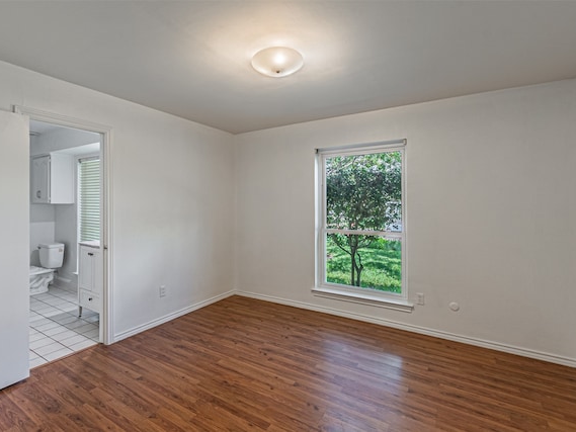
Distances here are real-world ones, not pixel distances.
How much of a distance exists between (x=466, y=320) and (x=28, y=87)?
4.46 meters

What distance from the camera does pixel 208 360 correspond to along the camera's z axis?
271 centimetres

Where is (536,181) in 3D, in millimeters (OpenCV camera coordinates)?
(2231, -311, 2844)

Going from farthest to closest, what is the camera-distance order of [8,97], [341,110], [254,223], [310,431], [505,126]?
[254,223] > [341,110] > [505,126] > [8,97] > [310,431]

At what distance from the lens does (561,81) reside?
2737 mm

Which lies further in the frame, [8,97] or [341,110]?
[341,110]

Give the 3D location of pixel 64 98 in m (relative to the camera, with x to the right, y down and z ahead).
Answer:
(-1.96, -1.03, 2.61)

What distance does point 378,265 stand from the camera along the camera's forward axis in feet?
12.3

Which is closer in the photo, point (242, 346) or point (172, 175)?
point (242, 346)

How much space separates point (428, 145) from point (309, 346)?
242cm

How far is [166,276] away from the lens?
3626mm

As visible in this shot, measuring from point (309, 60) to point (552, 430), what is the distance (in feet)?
9.55

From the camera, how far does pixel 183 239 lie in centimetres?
385

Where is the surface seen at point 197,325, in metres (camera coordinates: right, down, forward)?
(-1.04, 1.26, 3.50)

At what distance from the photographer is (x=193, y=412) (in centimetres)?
204

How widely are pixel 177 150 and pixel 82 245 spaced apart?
5.23 ft

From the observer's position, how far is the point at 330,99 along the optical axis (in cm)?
316

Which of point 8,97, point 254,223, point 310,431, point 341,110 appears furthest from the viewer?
point 254,223

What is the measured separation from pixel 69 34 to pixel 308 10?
153cm

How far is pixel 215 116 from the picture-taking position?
3.71 metres

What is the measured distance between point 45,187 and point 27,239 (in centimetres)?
283

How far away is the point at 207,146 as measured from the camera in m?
4.17

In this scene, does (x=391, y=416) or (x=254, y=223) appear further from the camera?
(x=254, y=223)
